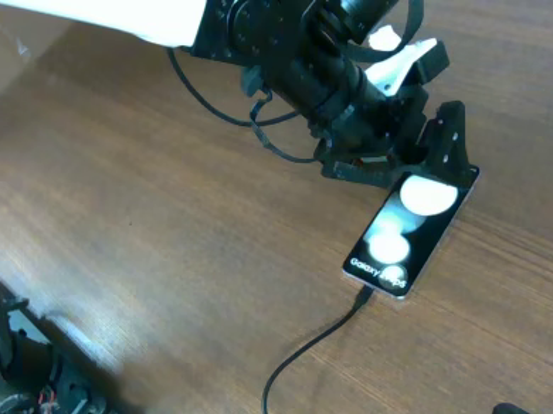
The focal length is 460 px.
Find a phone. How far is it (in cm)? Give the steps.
Pixel: (396, 245)
Endpoints: (379, 210), (436, 246)
Size in pixels = sqrt((436 - 379)^2 + (246 - 210)^2) = 67 px
Physical size ≈ 6.8 cm
Distance = focal length * physical size / size in pixels = 460 * 6.8 / 67 = 46.7 cm
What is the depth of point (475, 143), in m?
0.491
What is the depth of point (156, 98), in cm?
70.2
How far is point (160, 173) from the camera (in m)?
0.617
